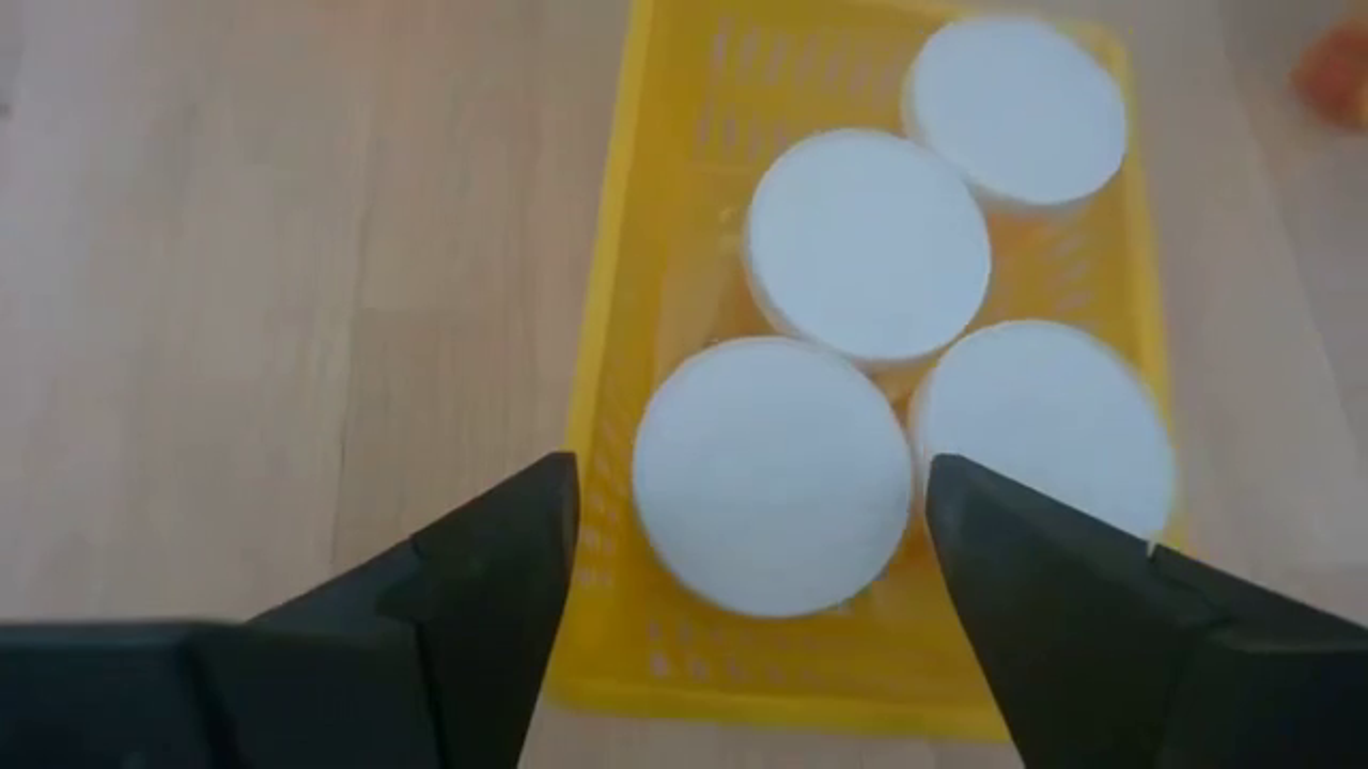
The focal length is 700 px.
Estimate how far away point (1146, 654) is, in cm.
6.2
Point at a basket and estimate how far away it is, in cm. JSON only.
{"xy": [753, 73], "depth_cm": 17.0}
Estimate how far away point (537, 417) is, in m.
0.172
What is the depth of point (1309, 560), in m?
0.187
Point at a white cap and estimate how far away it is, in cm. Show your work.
Location: (772, 458)
Edges: (633, 477), (911, 477)
Size in pixels = 911 - 633 = 278 px
Real size ~ 4.4 cm
Distance = focal length * real size / size in pixels = 700 * 4.4 / 278 = 11.1 cm
